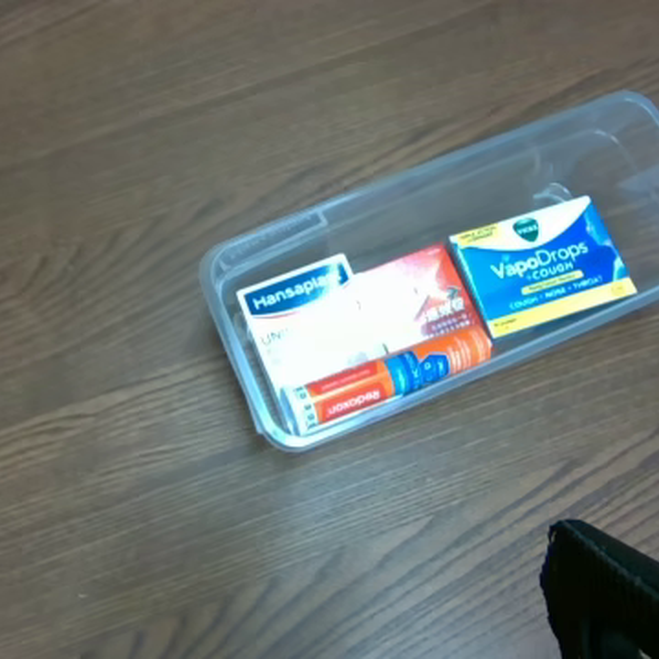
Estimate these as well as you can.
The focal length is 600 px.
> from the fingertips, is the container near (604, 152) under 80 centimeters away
Yes.
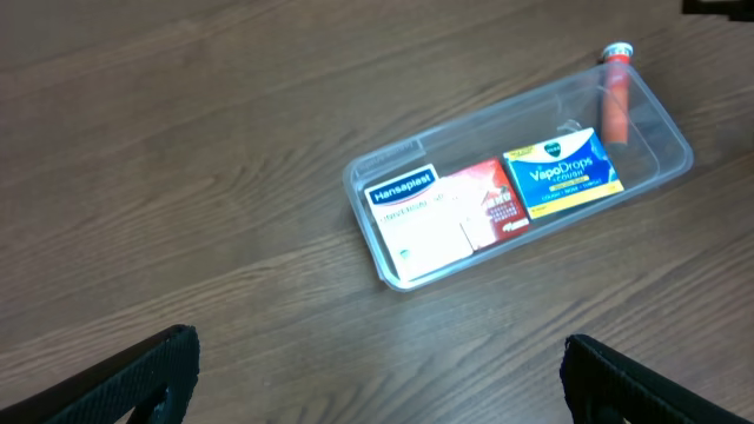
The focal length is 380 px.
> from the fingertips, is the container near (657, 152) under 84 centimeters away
Yes.
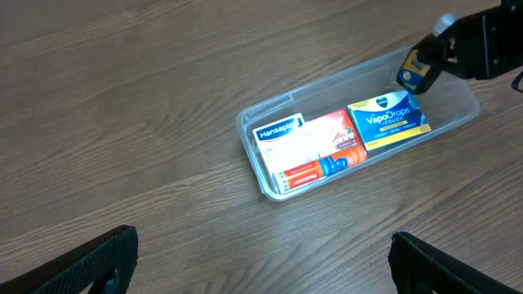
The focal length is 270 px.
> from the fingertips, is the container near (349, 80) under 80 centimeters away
Yes.
